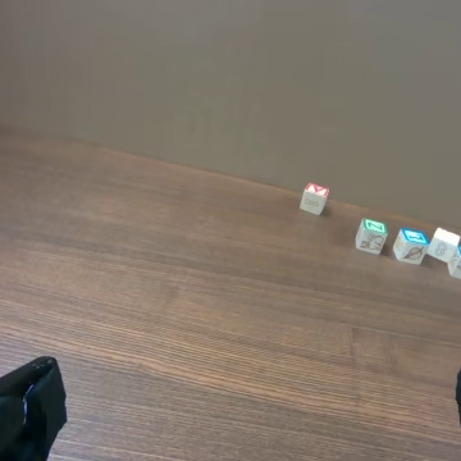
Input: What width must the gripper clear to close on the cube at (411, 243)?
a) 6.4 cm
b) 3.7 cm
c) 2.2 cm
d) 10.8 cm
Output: b) 3.7 cm
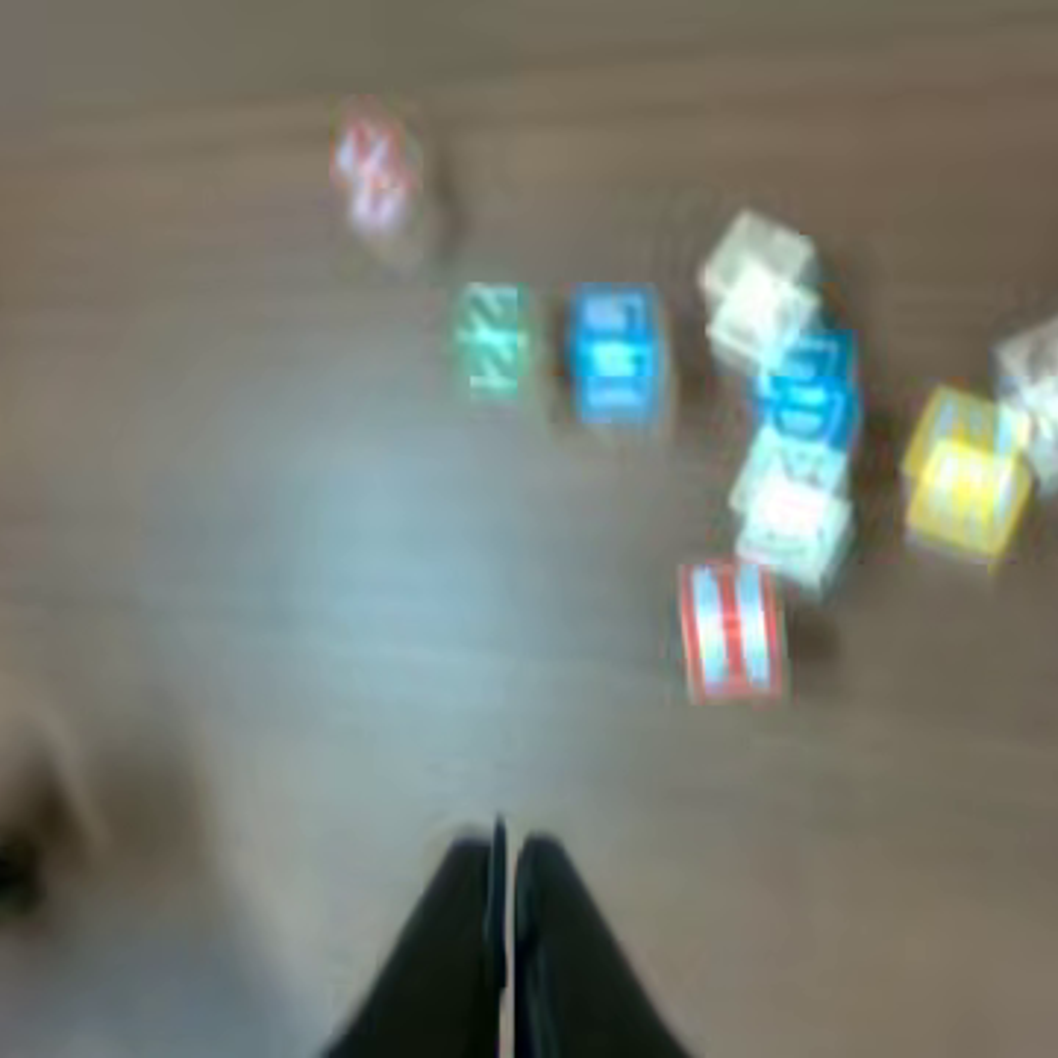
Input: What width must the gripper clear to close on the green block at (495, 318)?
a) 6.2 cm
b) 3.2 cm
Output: b) 3.2 cm
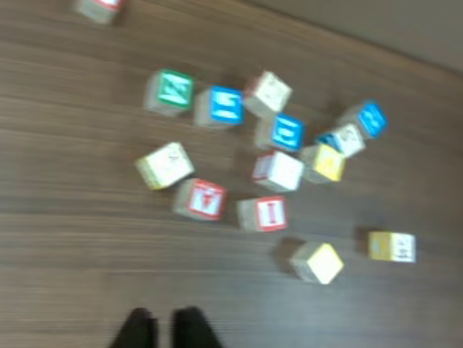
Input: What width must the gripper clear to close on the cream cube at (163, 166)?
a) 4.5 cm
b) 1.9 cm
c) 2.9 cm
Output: c) 2.9 cm
